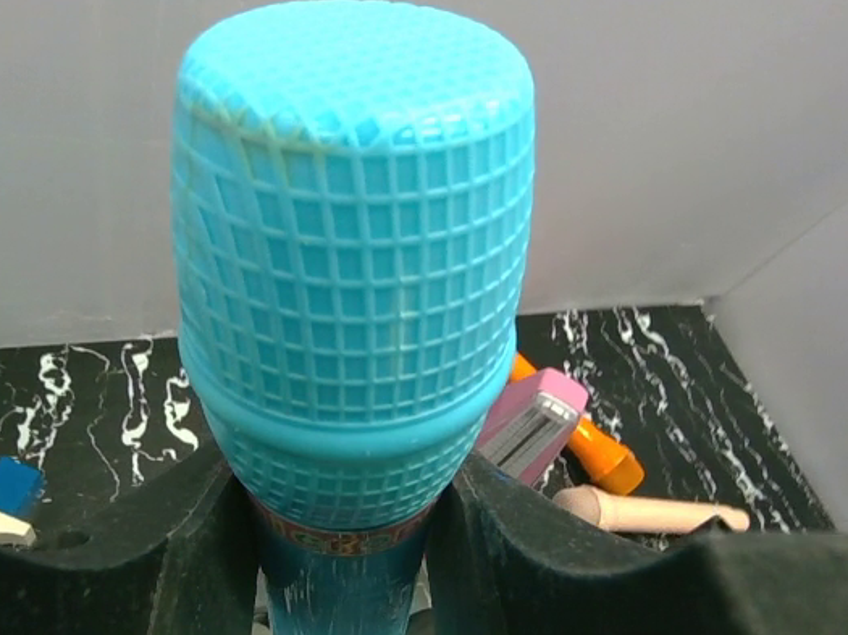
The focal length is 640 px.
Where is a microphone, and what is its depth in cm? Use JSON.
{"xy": [354, 134], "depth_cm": 5.5}
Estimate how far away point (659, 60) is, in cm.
49.2
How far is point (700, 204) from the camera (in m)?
0.686
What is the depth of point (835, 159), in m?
0.672
